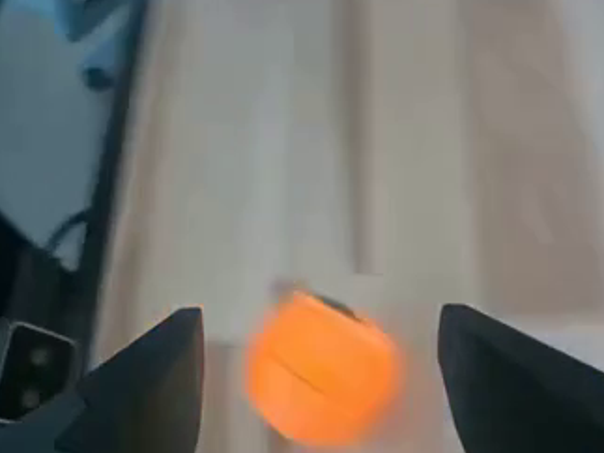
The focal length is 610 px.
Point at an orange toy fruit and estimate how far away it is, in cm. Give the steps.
Position in the image: (324, 358)
Edges: (262, 330), (379, 417)
Size in pixels = √((379 - 262)² + (417 - 330)²) = 146 px
Physical size ≈ 4.9 cm
Distance = focal length · physical size / size in pixels = 610 · 4.9 / 146 = 20.5 cm
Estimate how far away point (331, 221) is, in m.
0.271
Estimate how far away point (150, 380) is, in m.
0.076
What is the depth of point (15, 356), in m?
0.257
